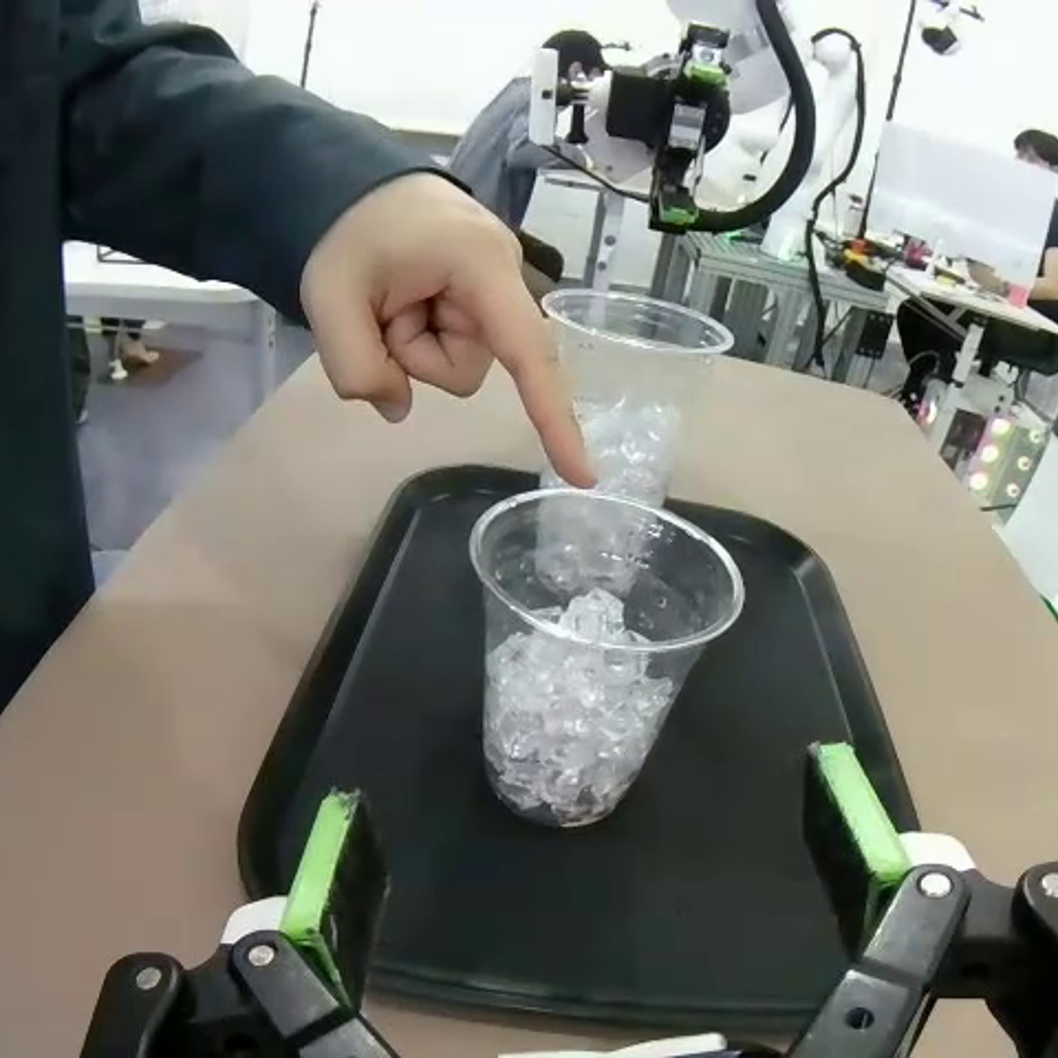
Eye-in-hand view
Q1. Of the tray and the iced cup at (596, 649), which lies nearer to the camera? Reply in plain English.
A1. The iced cup, I think.

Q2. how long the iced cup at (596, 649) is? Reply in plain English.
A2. That's around 11 cm.

